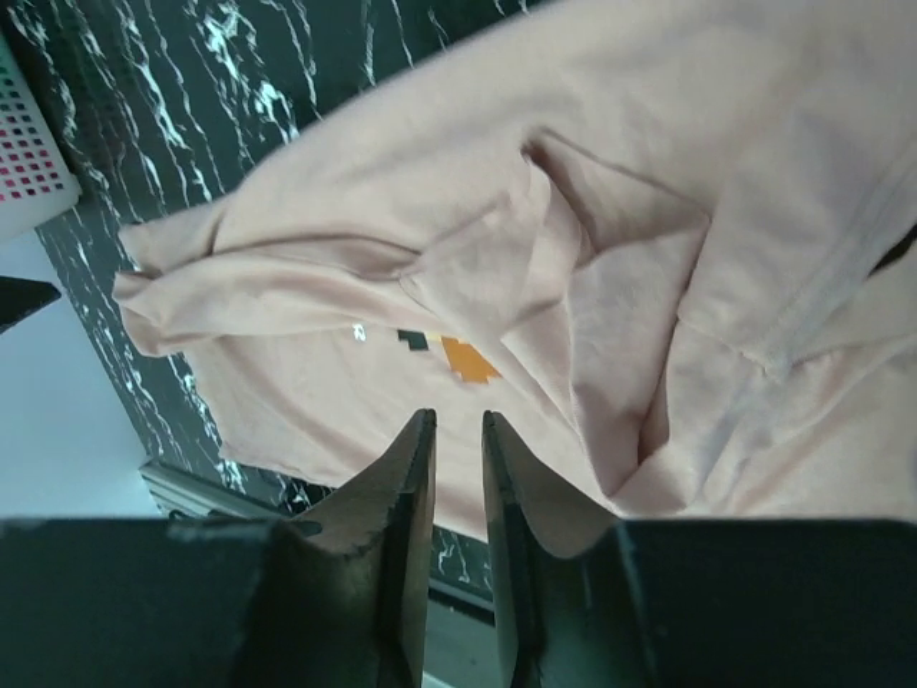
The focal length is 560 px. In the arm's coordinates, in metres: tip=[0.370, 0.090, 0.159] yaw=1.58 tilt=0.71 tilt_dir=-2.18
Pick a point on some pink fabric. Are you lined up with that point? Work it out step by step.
Pink fabric: at (644, 215)
Spot straight below the gripper: (602, 304)
Offset right in the picture ~ -0.002 m
Offset up in the picture ~ 0.026 m
Picture right, in the arm's axes = (cos(yaw), sin(yaw)) = (cos(1.58), sin(1.58)) = (-0.009, 1.000)
Picture up, in the arm's axes = (-sin(yaw), cos(yaw)) = (-1.000, -0.009)
Move = offset right * picture right + offset up * picture up = -0.002 * (-0.009, 1.000) + 0.026 * (-1.000, -0.009) = (-0.026, -0.002) m
New position = tip + move = (0.370, 0.090) + (-0.026, -0.002) = (0.344, 0.088) m
Length of the move = sqrt((-0.026)**2 + (-0.002)**2) = 0.026 m
Lined up (within 0.02 m)? 0.026 >= 0.02, so no
